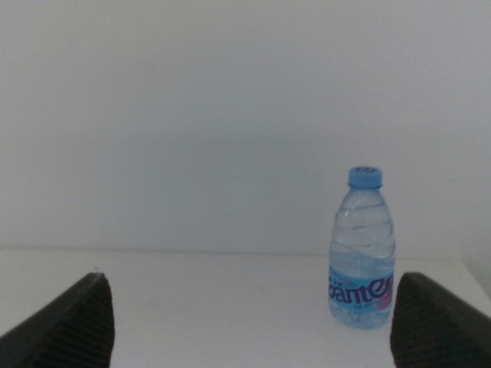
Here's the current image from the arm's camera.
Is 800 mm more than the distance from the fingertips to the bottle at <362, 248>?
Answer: yes
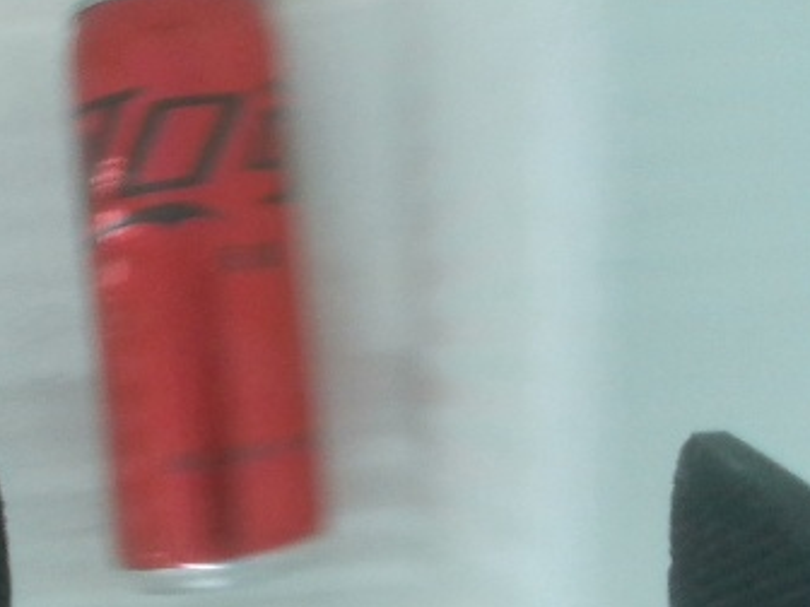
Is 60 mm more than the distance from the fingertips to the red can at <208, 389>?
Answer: no
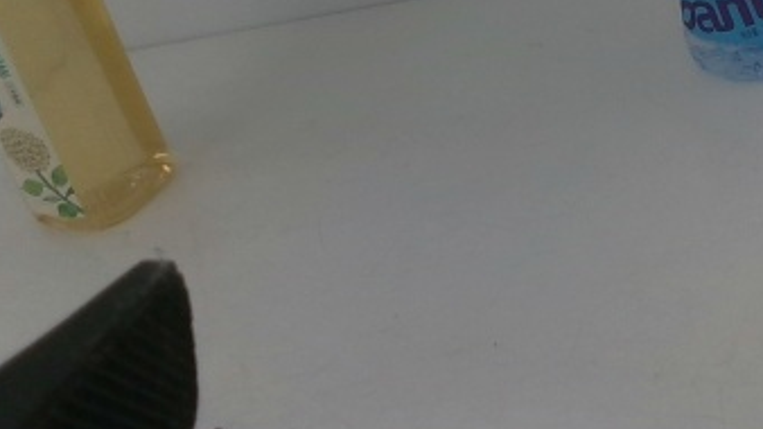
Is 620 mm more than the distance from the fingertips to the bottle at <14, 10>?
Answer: yes
